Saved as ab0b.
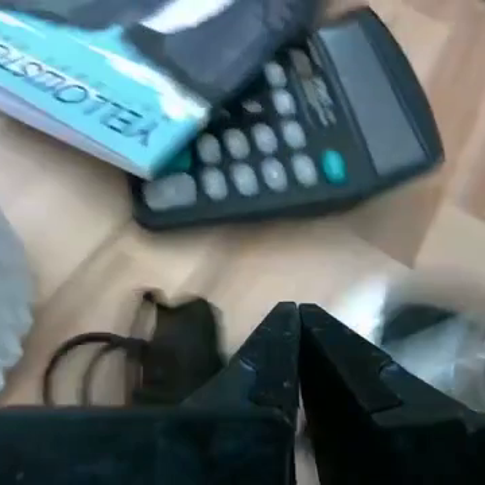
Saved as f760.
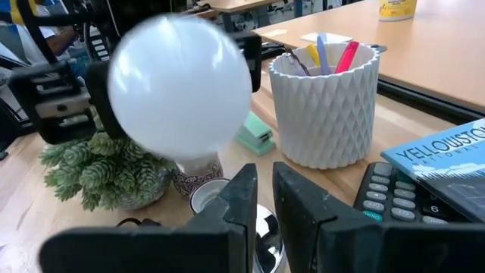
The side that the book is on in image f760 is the right.
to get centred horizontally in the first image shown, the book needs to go right.
